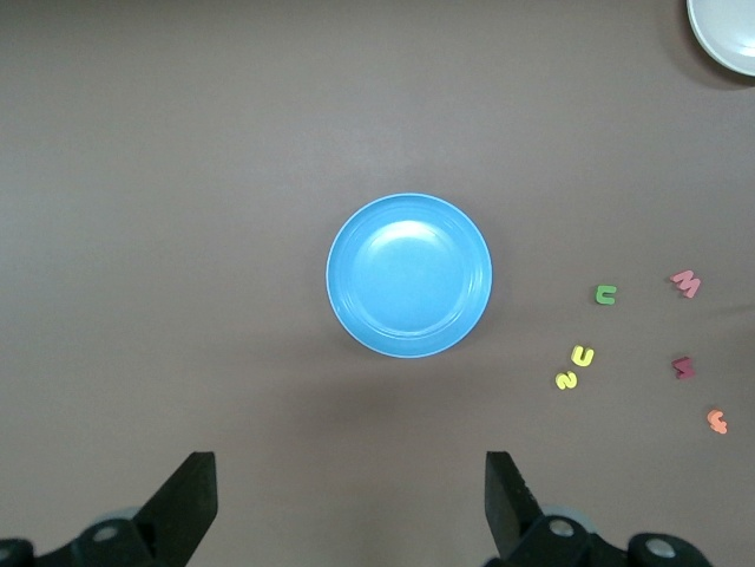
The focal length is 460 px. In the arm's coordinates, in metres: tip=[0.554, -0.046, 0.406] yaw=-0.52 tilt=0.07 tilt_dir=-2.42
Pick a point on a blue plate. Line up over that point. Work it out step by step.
Blue plate: pixel (409, 268)
Spot straight below the gripper: (380, 288)
Gap right in the image ≈ 0.037 m
Gap up in the image ≈ 0.024 m
Image right, in the arm's axes = (cos(yaw), sin(yaw)) = (cos(-0.52), sin(-0.52)) = (0.868, -0.497)
Image up, in the arm's axes = (-sin(yaw), cos(yaw)) = (0.497, 0.868)
Move = gap right · image right + gap up · image up = 0.037 · (0.868, -0.497) + 0.024 · (0.497, 0.868) = (0.044, 0.002) m
Target = tip + move = (0.554, -0.046) + (0.044, 0.002) = (0.598, -0.044) m
Length of the move = √(0.044² + 0.002²) = 0.044 m
Lined up already (within 0.02 m)? 0.044 ≥ 0.02, so no
